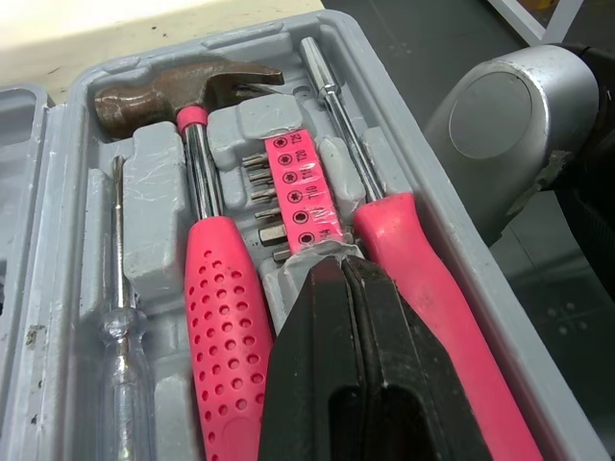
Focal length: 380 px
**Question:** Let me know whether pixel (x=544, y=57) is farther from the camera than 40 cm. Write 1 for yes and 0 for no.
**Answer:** 0

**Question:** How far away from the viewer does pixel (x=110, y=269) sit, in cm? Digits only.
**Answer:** 11.1

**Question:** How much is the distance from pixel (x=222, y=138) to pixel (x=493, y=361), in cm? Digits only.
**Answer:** 10.3

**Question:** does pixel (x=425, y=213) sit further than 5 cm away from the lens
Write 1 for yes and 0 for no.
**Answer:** 1

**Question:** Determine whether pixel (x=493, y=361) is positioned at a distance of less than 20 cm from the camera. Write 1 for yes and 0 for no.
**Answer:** 1

